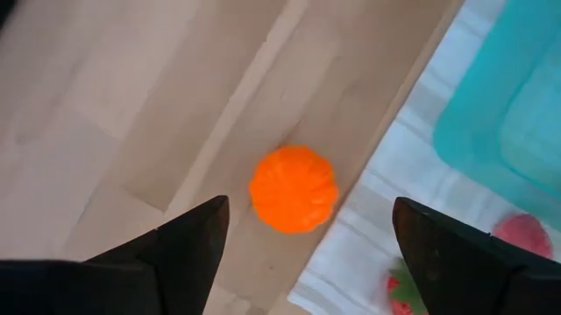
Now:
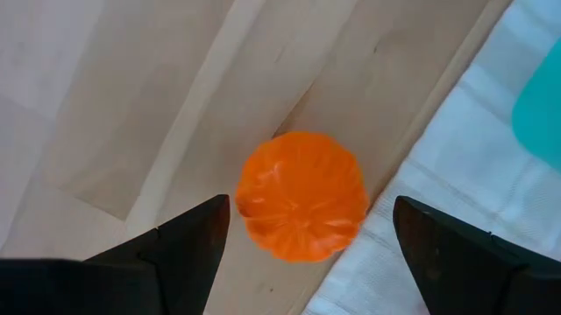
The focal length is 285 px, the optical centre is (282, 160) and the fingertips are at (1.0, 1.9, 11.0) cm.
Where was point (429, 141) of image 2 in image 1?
[380, 156]
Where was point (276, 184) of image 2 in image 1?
[278, 176]
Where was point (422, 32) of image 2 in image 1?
[372, 85]
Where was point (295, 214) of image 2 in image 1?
[291, 196]
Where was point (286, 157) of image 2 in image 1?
[285, 160]
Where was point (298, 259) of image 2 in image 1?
[291, 230]
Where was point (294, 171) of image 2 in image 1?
[290, 168]
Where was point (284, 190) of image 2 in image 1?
[284, 180]
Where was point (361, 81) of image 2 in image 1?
[334, 115]
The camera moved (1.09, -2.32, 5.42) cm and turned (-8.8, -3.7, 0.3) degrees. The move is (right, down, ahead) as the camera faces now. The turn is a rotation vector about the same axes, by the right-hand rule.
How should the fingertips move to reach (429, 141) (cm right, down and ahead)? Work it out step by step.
In image 1: (380, 156)
Lens distortion: small
Corrected for the turn = (380, 156) rotated by (8.8, 3.7, -0.3) degrees = (403, 111)
Disparity in y = 111 - 141 = -30 px
Pixels from centre = 111 - 160 = -49 px
Depth = (focal length × move down - pixels from centre × move ahead) / disparity = (285 × (-2.32) - (-49) × 5.42) / (-30) = (-661.2 - (-265.58)) / (-30) = -395.62 / (-30) = 13.2 cm
Right of the camera = (x - centre x) × depth / focal length = (429 - 282) × 13.2 / 285 = 6.8 cm
Down from the camera = (y - centre y) × depth / focal length = (141 - 160) × 13.2 / 285 = -0.9 cm
Offset = (right, down, depth) - fingertips = (6.8, -0.9, 13.2) - (1.0, 1.9, 11.0) = (5.8, -2.8, 2.2) cm
Would the fingertips close on that exact spot? no
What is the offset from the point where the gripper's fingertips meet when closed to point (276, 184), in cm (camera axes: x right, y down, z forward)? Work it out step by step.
In image 1: (278, 176)
Lens distortion: small
Corrected for the turn = (278, 176) rotated by (8.8, 3.7, -0.3) degrees = (296, 132)
Disparity in y = 132 - 184 = -52 px
Pixels from centre = 132 - 160 = -28 px
Depth = (focal length × move down - pixels from centre × move ahead) / disparity = (285 × (-2.32) - (-28) × 5.42) / (-52) = (-661.2 - (-151.76)) / (-52) = -509.44 / (-52) = 9.8 cm
Right of the camera = (x - centre x) × depth / focal length = (276 - 282) × 9.8 / 285 = -0.2 cm
Down from the camera = (y - centre y) × depth / focal length = (184 - 160) × 9.8 / 285 = 0.8 cm
Offset = (right, down, depth) - fingertips = (-0.2, 0.8, 9.8) - (1.0, 1.9, 11.0) = (-1.2, -1.1, -1.2) cm
Would the fingertips close on that exact spot? maybe
